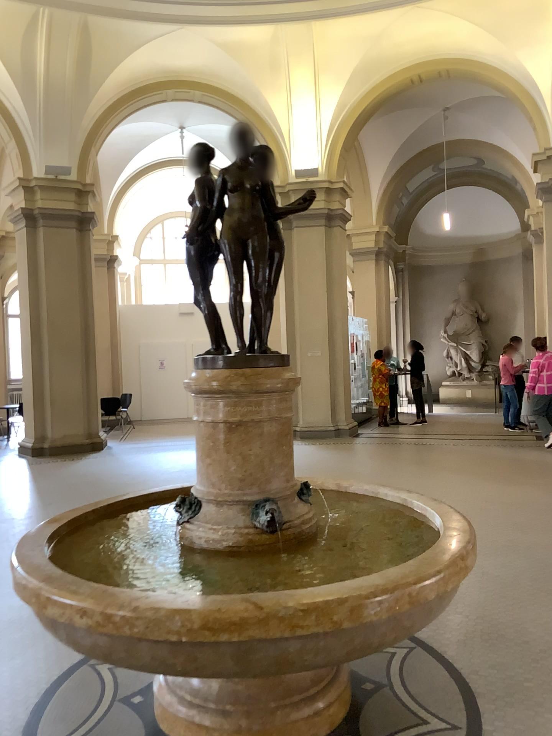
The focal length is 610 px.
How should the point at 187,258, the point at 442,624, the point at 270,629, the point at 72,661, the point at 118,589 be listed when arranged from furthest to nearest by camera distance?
1. the point at 442,624
2. the point at 72,661
3. the point at 187,258
4. the point at 118,589
5. the point at 270,629

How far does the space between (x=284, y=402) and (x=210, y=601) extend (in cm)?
99

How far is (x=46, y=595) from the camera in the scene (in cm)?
206

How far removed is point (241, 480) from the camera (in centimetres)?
258

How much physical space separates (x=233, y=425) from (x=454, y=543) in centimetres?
99

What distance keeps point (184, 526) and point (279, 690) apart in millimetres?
758

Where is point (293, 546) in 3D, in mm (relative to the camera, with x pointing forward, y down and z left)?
(2590, 763, -68)

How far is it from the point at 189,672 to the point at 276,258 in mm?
1700

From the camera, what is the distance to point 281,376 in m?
2.62

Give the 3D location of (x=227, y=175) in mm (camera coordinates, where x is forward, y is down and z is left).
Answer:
(2615, -814, 214)

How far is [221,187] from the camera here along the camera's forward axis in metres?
2.63

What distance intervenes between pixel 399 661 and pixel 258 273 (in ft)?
6.42

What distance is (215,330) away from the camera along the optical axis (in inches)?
105

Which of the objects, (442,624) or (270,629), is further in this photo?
(442,624)

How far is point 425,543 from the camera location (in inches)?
91.3

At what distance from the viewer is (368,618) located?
76.0 inches

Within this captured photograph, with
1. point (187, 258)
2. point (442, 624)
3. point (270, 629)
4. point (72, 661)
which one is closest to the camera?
point (270, 629)

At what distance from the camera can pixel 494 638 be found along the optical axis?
10.6ft

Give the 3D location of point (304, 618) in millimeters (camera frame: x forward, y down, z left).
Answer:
(1851, 763, -83)

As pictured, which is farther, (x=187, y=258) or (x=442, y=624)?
(x=442, y=624)

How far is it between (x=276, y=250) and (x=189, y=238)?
1.28 feet

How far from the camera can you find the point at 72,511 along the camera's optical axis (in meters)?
3.01

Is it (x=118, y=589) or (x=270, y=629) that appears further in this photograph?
(x=118, y=589)
